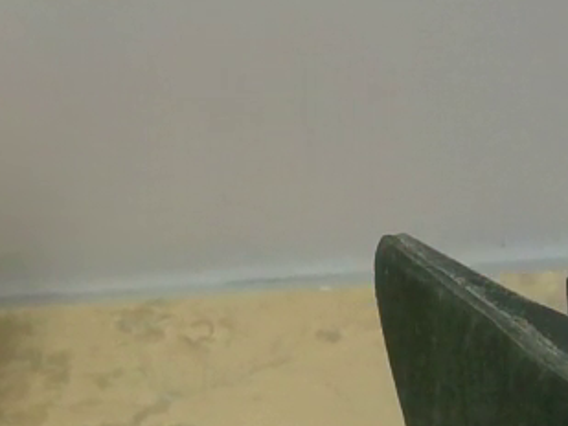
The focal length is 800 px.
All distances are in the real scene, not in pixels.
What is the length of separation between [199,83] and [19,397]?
1.164ft

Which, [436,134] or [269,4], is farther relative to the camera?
[436,134]

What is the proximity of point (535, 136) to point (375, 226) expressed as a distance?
17.0 centimetres

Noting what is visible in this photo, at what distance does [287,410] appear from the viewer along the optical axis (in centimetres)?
70.0

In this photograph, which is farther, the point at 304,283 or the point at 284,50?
the point at 304,283

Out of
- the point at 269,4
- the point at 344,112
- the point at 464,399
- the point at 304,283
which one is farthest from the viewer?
the point at 304,283

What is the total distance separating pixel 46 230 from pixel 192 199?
0.577ft

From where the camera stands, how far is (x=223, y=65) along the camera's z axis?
72.9 cm

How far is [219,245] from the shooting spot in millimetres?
849

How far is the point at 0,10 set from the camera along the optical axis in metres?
0.71

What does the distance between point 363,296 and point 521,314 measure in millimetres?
696

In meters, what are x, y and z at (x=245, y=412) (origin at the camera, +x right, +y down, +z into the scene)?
(-0.036, 0.172, 0.707)

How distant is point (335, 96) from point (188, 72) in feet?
0.45

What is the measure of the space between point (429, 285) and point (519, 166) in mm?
664

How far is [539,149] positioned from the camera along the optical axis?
75.5 centimetres

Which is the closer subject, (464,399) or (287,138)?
(464,399)

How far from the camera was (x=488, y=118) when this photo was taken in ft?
2.43

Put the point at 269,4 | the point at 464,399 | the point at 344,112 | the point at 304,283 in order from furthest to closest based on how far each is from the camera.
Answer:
the point at 304,283 → the point at 344,112 → the point at 269,4 → the point at 464,399

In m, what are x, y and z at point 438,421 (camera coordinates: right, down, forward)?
(0.022, 0.031, 0.128)

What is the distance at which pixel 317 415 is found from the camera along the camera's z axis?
0.69 m

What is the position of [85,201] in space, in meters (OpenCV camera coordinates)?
(-0.213, -0.013, 0.833)

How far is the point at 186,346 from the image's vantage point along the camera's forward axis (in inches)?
30.98

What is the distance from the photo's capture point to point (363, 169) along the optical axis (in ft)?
2.56
